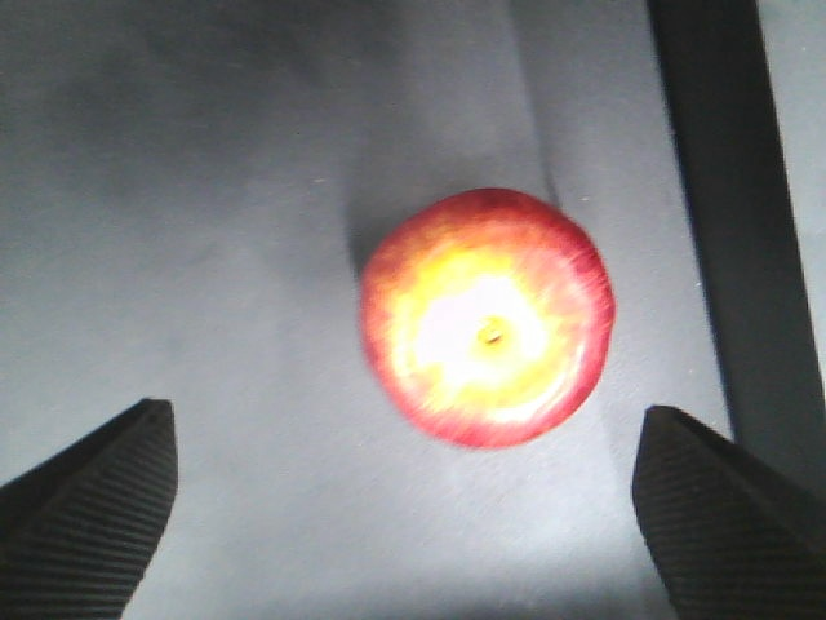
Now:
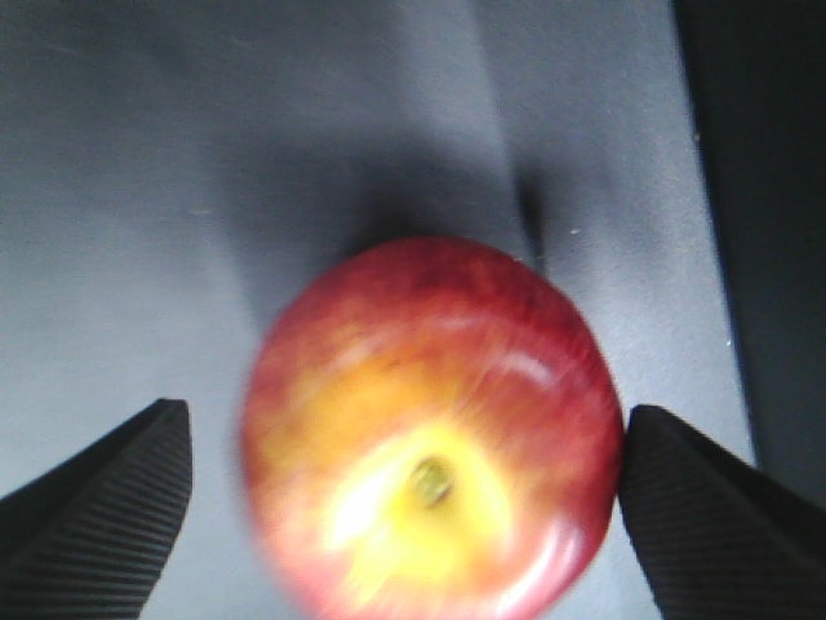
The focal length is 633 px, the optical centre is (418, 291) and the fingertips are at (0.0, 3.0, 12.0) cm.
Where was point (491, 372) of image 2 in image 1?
[529, 253]
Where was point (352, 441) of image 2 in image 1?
[444, 292]
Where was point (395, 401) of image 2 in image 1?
[472, 268]
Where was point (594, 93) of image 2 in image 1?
[600, 101]
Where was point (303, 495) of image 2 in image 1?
[406, 328]
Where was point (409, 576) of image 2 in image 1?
[476, 384]
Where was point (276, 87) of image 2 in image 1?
[378, 93]
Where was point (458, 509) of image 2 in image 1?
[503, 342]
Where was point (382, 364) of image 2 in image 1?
[464, 247]
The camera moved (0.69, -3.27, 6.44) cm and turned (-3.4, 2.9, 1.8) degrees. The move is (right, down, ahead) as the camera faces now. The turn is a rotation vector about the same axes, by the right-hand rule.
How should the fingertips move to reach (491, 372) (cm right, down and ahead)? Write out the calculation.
In image 1: (529, 253)
Lens distortion: small
Without the rotation = (529, 253) rotated by (3.4, -2.9, -1.8) degrees = (495, 213)
Shift in y = 213 - 372 = -159 px
Pixels from centre = 213 - 291 = -78 px
Depth = (focal length * move down - pixels from centre * move ahead) / shift = (633 * (-3.27) - (-78) * 6.44) / (-159) = (-2069.91 - (-502.32)) / (-159) = -1567.59 / (-159) = 9.9 cm
Right of the camera = (x - centre x) * depth / focal length = (491 - 418) * 9.9 / 633 = 1.1 cm
Down from the camera = (y - centre y) * depth / focal length = (372 - 291) * 9.9 / 633 = 1.3 cm
Offset = (right, down, depth) - fingertips = (1.1, 1.3, 9.9) - (0.0, 3.0, 12.0) = (1.1, -1.7, -2.1) cm
Would closing now pinch that exact spot? no
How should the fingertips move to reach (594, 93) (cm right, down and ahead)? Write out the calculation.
In image 1: (600, 101)
Lens distortion: small
Without the rotation = (600, 101) rotated by (3.4, -2.9, -1.8) degrees = (562, 57)
Shift in y = 57 - 93 = -36 px
Pixels from centre = 57 - 291 = -234 px
Depth = (focal length * move down - pixels from centre * move ahead) / shift = (633 * (-3.27) - (-234) * 6.44) / (-36) = (-2069.91 - (-1506.96)) / (-36) = -562.95 / (-36) = 15.6 cm
Right of the camera = (x - centre x) * depth / focal length = (594 - 418) * 15.6 / 633 = 4.3 cm
Down from the camera = (y - centre y) * depth / focal length = (93 - 291) * 15.6 / 633 = -4.9 cm
Offset = (right, down, depth) - fingertips = (4.3, -4.9, 15.6) - (0.0, 3.0, 12.0) = (4.3, -7.9, 3.6) cm
Would closing now pinch that exact spot? no
